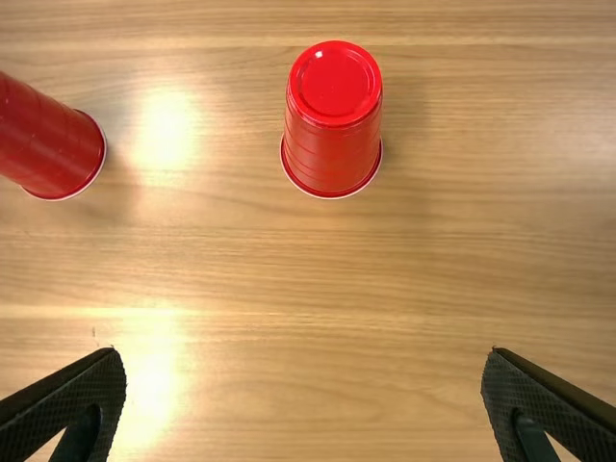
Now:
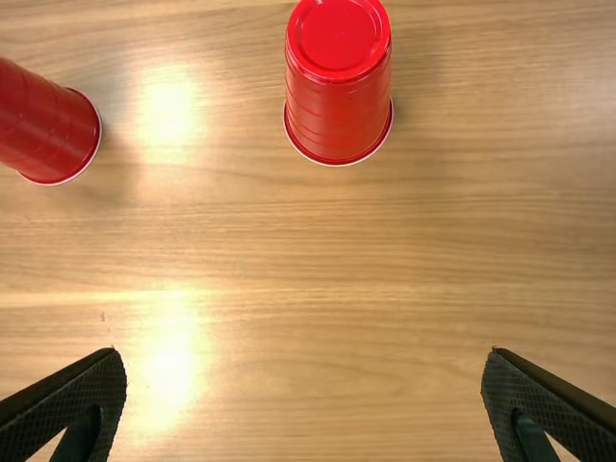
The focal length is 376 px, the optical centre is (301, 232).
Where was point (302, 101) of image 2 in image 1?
[299, 139]
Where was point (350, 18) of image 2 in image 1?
[346, 71]
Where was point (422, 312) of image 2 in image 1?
[402, 341]
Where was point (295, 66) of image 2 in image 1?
[295, 109]
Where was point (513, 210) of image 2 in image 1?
[489, 248]
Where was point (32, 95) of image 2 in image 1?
[44, 117]
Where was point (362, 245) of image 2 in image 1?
[348, 275]
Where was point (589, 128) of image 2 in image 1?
[559, 177]
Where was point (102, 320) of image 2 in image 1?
[92, 334]
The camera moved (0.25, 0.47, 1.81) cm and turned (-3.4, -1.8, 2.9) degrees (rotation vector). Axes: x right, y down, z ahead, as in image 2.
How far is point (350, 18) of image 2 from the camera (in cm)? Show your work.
Same point in image 1: (346, 71)
Lens distortion: small
Without the rotation = (346, 71) rotated by (3.4, 1.8, -2.9) degrees = (350, 41)
Disparity in y = 41 - 18 = 23 px
Pixels from centre = 41 - 232 = -191 px
Depth = (focal length · move down - pixels from centre · move ahead) / disparity = (376 · 0.47 - (-191) · 1.81) / 23 = (176.72 - (-345.71)) / 23 = 522.43 / 23 = 22.7 cm
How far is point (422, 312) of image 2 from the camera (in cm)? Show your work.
Same point in image 1: (402, 341)
Lens distortion: small
Without the rotation = (402, 341) rotated by (3.4, 1.8, -2.9) degrees = (418, 313)
Disparity in x = 418 - 422 = -4 px, too small to triangulate
Depth ≈ 30.7 cm
